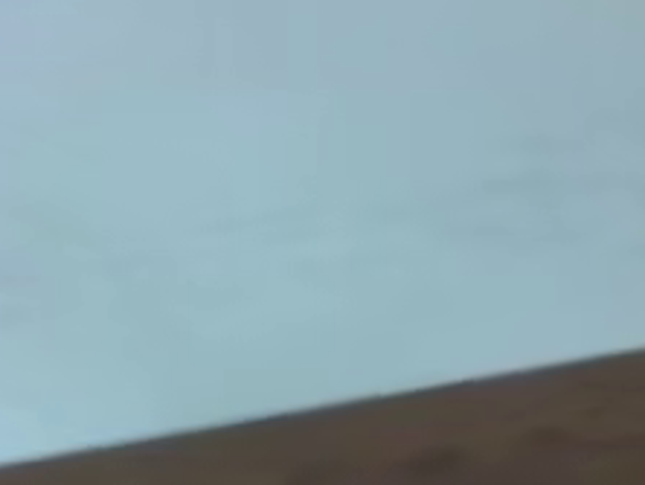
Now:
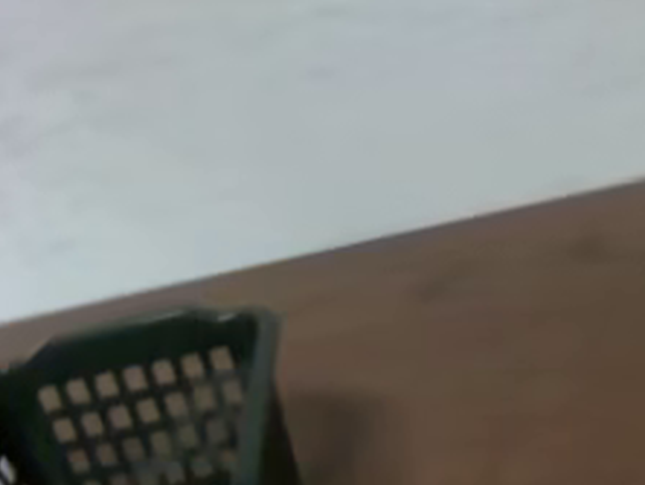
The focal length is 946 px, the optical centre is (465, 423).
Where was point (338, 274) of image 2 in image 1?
[200, 462]
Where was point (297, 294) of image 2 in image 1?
out of view
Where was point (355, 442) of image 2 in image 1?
out of view
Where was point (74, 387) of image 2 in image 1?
out of view
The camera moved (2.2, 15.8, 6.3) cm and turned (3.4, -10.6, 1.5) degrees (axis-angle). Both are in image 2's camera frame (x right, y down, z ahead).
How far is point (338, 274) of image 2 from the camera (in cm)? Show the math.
Match in image 1: (200, 462)
Lens distortion: small
With the camera's turn undone = (200, 462) rotated by (-3.4, 10.6, -1.5) degrees = (383, 521)
Disparity in y = 521 - 274 = 247 px
Pixels from centre = 521 - 423 = 98 px
Depth = (focal length × move down - pixels from centre × move ahead) / disparity = (946 × 15.8 - 98 × 6.3) / 247 = (14946.8 - 617.4) / 247 = 14329.4 / 247 = 58.0 cm
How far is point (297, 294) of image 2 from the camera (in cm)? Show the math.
Match in image 1: out of view, so can't triangulate
Depth by eye ≈ 57.1 cm
